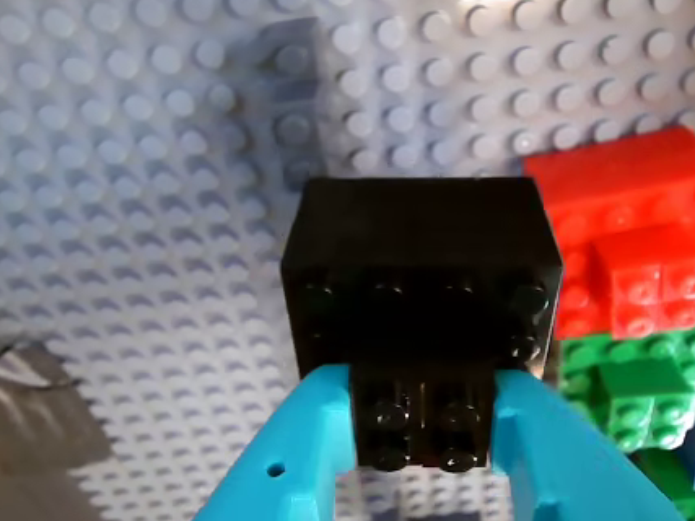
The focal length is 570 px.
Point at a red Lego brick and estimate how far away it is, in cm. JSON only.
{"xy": [638, 204], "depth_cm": 9.2}
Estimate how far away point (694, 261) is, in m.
0.086
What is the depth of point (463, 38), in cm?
9.5
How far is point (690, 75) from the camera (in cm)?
10.0
